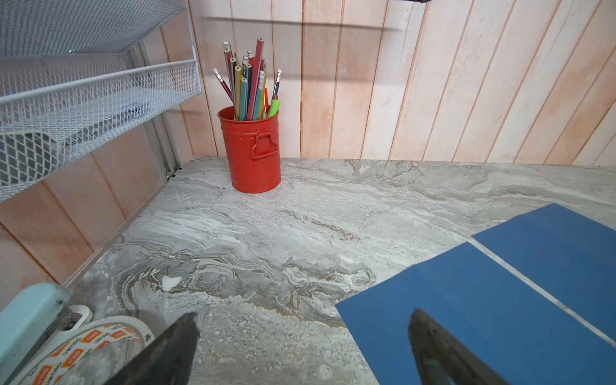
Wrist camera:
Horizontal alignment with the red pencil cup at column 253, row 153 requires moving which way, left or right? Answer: Left.
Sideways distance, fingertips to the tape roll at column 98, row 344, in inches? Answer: 6.9 in to the left.
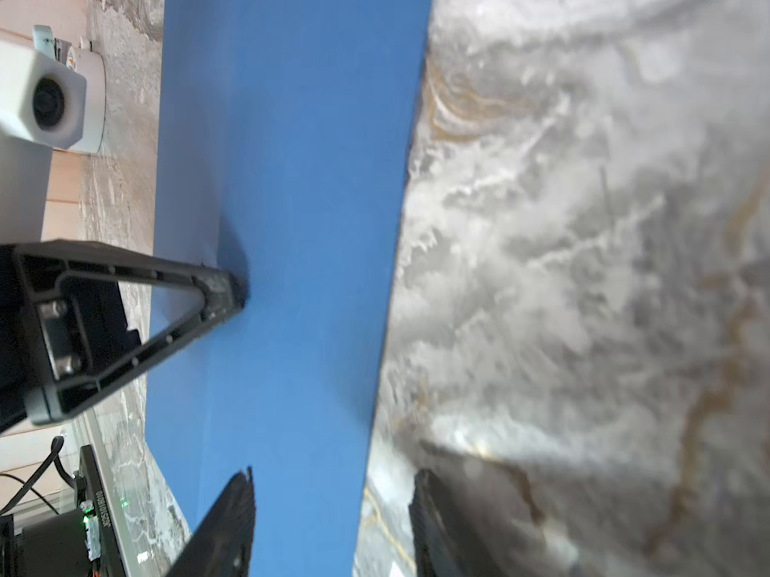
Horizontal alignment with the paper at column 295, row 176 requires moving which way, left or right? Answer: Left.
